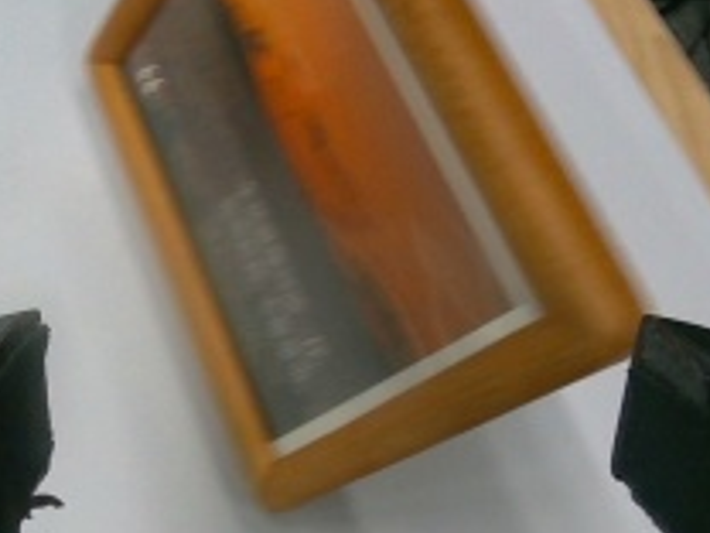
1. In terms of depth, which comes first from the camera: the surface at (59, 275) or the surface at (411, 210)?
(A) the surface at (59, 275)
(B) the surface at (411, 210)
(B)
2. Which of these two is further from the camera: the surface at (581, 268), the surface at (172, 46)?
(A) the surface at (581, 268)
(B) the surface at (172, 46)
(B)
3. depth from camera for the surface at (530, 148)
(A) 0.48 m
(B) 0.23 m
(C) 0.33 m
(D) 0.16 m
(D)
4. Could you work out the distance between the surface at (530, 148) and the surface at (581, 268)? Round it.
0.03 m.
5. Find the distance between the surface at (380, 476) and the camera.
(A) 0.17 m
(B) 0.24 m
(B)
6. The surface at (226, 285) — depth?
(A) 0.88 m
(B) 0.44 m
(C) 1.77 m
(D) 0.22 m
(D)
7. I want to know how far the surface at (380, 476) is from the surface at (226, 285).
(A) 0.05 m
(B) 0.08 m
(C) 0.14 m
(B)
